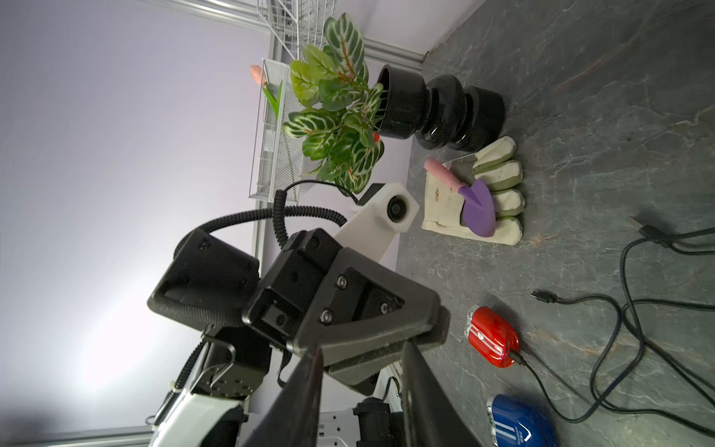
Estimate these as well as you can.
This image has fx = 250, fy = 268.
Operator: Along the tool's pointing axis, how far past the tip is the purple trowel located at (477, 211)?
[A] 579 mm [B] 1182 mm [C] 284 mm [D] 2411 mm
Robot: [C] 284 mm
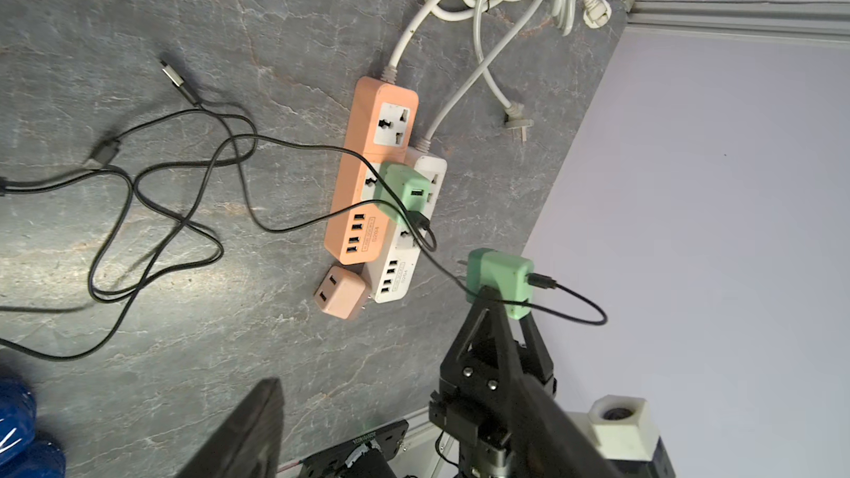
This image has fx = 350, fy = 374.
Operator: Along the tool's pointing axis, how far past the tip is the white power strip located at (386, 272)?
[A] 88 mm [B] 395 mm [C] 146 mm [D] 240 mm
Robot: [D] 240 mm
